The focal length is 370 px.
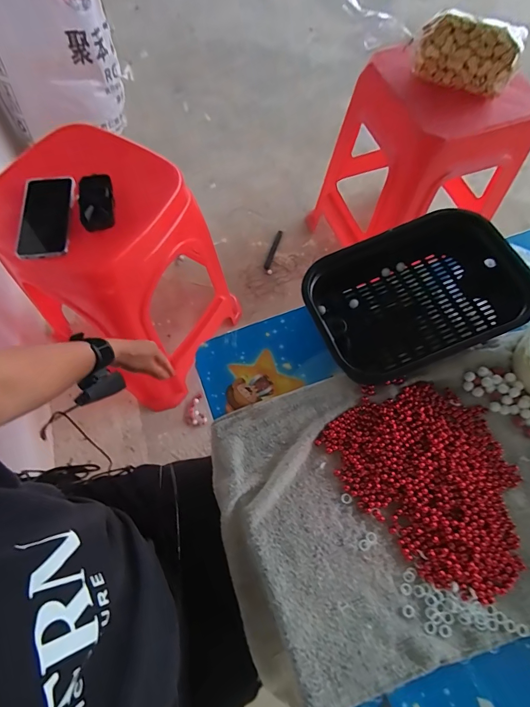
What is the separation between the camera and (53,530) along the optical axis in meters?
0.235

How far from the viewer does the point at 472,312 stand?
19.83 inches

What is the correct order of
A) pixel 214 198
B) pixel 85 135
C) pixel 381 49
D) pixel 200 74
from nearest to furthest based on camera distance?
pixel 85 135, pixel 381 49, pixel 214 198, pixel 200 74

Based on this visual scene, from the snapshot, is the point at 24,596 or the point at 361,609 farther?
the point at 361,609

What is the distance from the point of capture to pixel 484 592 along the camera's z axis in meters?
0.380

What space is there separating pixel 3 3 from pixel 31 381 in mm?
1148

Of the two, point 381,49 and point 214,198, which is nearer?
point 381,49

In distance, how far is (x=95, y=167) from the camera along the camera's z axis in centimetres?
65.8

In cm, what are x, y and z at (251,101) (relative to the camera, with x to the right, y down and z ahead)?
(-5.1, -99.0, 153.8)

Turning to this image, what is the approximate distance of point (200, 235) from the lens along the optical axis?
77.9 centimetres

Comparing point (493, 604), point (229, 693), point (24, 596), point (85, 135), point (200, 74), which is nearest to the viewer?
point (24, 596)

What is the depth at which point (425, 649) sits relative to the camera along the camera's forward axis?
0.362 m

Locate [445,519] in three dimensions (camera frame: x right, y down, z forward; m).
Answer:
(0.204, 0.189, 0.407)

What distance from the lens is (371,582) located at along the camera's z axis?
39.2 centimetres

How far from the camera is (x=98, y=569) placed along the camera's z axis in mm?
248

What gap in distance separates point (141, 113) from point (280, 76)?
592 mm

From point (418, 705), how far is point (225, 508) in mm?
273

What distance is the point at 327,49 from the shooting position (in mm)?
1743

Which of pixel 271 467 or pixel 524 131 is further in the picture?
pixel 524 131

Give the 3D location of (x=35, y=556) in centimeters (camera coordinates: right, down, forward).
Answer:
(-13.0, 11.6, 20.6)

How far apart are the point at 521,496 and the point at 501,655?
0.543ft

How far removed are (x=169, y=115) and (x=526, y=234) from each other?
4.853 ft

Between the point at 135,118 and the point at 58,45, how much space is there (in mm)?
482
